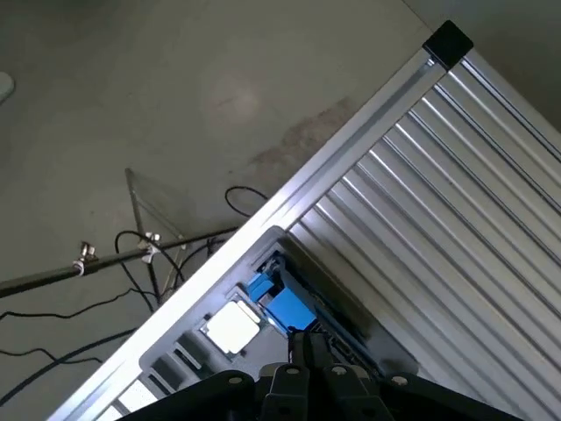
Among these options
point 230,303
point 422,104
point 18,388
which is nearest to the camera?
point 230,303

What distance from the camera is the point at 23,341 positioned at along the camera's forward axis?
48.32 inches

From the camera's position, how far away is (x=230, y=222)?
3.938 ft

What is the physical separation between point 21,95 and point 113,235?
0.62 meters

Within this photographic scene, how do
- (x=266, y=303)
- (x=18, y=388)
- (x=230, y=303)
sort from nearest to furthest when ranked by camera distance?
(x=266, y=303), (x=230, y=303), (x=18, y=388)

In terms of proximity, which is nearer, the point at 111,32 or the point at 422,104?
the point at 422,104

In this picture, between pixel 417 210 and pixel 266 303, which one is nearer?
pixel 266 303

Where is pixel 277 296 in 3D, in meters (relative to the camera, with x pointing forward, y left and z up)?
(0.207, 0.001, -0.049)

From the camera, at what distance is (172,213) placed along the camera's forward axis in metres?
1.20

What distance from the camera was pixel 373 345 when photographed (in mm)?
359

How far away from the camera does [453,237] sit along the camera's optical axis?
0.37m

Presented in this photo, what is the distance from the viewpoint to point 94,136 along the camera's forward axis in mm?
1220

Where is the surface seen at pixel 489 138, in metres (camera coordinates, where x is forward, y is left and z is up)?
(0.366, -0.225, 0.082)

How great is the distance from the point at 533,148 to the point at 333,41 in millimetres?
1014

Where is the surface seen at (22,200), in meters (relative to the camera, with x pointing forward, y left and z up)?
(1.226, 0.926, 0.051)

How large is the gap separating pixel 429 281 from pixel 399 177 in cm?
11.5

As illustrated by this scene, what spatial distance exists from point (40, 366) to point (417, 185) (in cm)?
144.3

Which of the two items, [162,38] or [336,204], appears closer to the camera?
[336,204]

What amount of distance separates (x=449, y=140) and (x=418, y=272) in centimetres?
14.4

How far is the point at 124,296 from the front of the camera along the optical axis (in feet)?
4.00

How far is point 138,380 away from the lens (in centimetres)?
36.7

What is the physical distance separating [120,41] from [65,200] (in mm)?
603

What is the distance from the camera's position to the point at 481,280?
366 millimetres
